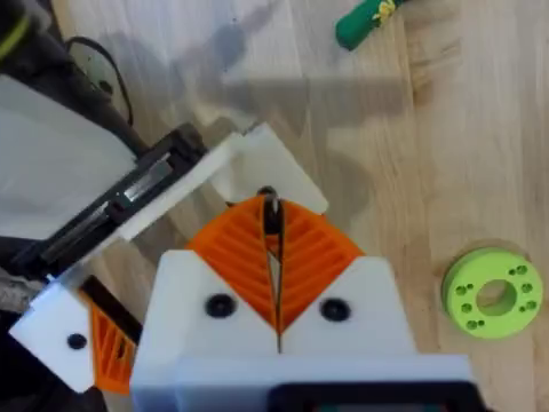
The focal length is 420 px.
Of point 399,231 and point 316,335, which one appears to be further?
point 399,231

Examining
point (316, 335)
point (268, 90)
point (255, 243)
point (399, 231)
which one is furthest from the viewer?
point (399, 231)

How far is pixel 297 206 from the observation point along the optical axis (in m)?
0.179

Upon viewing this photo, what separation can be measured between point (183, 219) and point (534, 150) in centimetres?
32.7

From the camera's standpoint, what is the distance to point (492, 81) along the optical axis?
0.362 metres

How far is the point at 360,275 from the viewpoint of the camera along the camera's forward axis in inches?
5.79

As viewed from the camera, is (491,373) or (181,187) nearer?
(181,187)

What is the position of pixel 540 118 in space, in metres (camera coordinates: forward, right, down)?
(0.370, 0.235, -0.078)

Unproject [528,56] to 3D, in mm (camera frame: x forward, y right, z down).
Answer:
(357, 217, -128)

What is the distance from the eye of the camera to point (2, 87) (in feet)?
0.421

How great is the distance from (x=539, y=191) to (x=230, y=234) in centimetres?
34.3

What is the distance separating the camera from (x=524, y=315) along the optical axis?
397mm

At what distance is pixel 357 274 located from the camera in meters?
0.148

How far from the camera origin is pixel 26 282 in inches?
52.52

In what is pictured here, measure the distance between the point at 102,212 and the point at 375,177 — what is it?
0.260 m

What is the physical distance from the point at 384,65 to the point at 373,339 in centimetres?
29.3

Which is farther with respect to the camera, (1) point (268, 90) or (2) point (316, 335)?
(1) point (268, 90)

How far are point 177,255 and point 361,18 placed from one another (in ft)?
0.855

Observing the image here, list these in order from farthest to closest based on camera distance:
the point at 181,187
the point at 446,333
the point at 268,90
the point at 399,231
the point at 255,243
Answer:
the point at 446,333, the point at 399,231, the point at 268,90, the point at 181,187, the point at 255,243

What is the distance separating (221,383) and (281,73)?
301 mm

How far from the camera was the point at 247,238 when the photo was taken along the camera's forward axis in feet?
0.544

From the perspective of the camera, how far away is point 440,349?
1.413 ft

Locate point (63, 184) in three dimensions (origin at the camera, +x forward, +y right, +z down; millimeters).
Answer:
(167, -85, -9)
